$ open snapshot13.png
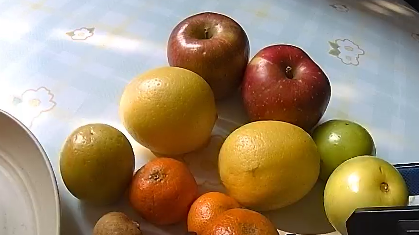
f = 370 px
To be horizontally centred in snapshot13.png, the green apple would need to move left.
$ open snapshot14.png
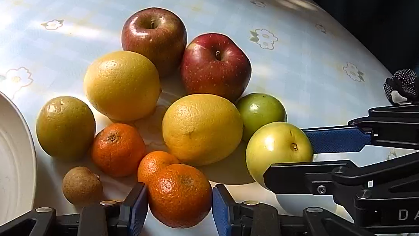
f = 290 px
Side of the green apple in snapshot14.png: right.
